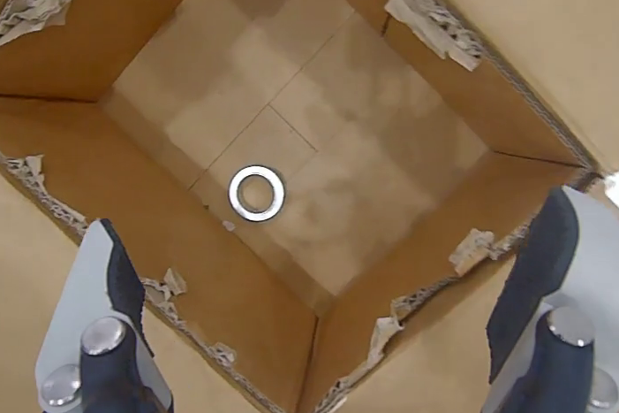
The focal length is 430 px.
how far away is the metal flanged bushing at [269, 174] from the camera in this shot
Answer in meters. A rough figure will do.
around 0.39 m
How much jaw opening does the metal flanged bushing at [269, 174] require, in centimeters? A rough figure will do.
around 5 cm
